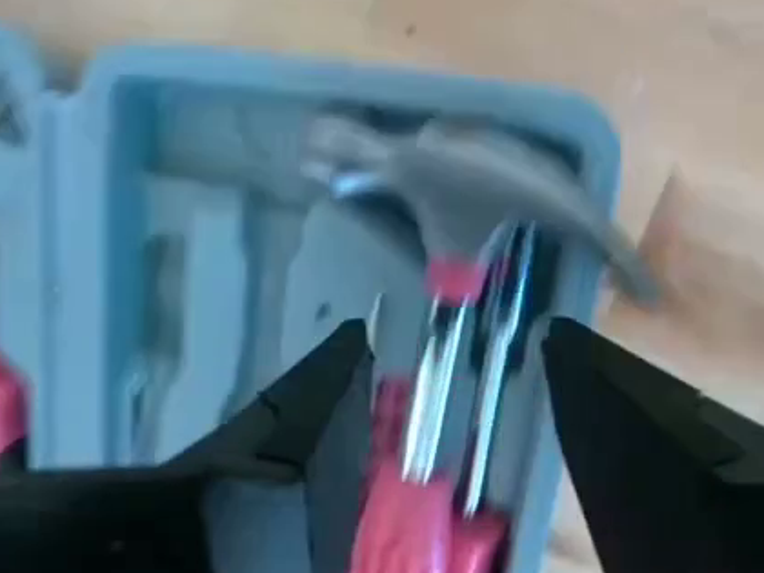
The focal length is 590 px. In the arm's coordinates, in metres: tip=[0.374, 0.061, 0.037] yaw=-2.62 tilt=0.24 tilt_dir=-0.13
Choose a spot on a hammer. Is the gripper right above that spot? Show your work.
Hammer: at (444, 322)
Where the gripper would land: (482, 311)
Gap right in the picture ~ -0.009 m
Gap up in the picture ~ -0.003 m
Picture right, in the arm's axes = (cos(yaw), sin(yaw)) = (cos(-2.62), sin(-2.62)) = (-0.867, -0.498)
Picture up, in the arm's axes = (-sin(yaw), cos(yaw)) = (0.498, -0.867)
Move = gap right * picture right + gap up * picture up = -0.009 * (-0.867, -0.498) + (-0.003) * (0.498, -0.867) = (0.006, 0.007) m
New position = tip + move = (0.374, 0.061) + (0.006, 0.007) = (0.380, 0.068) m
Distance to move = sqrt(0.006**2 + 0.007**2) = 0.009 m
Lined up (within 0.02 m)? 0.009 < 0.02, so yes
